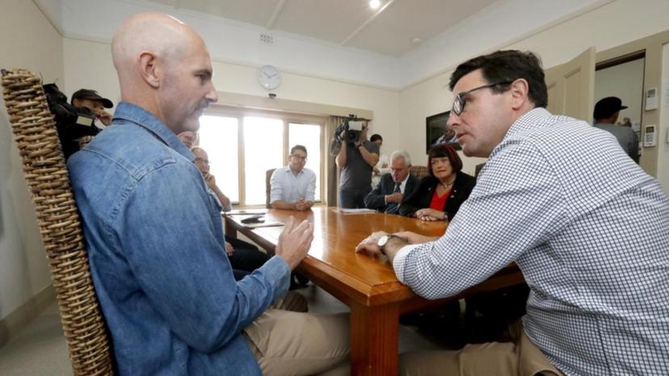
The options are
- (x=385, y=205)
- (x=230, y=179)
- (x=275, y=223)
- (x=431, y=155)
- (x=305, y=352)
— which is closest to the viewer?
(x=305, y=352)

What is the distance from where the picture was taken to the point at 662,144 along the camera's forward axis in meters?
2.39

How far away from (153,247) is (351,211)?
179 cm

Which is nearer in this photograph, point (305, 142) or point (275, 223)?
point (275, 223)

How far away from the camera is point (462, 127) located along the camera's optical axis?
922mm

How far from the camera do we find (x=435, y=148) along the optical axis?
2215 millimetres

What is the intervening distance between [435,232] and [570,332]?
2.41 feet

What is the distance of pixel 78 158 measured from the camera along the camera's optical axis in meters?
0.56

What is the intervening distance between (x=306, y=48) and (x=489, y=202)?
440 cm

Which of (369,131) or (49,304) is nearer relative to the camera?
(49,304)

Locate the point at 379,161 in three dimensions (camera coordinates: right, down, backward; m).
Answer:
(0.69, -0.40, -4.70)

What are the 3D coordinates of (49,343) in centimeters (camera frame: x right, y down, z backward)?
(-161, 88, -172)

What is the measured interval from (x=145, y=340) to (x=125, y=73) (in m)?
0.55

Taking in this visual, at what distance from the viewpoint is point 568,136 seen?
25.1 inches

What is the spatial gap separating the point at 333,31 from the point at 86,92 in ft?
9.96

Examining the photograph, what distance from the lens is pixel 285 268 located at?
73 centimetres

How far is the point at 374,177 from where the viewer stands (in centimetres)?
434

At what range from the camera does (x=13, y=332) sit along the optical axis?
180 cm

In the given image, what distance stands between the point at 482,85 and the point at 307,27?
3.79 meters

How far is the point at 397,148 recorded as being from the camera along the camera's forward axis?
17.4ft

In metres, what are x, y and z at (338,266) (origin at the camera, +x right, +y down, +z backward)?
(0.01, 0.21, -0.83)

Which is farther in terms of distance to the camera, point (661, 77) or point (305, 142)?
point (305, 142)

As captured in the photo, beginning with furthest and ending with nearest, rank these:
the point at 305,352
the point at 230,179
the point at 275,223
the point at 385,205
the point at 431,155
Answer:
the point at 230,179, the point at 385,205, the point at 431,155, the point at 275,223, the point at 305,352
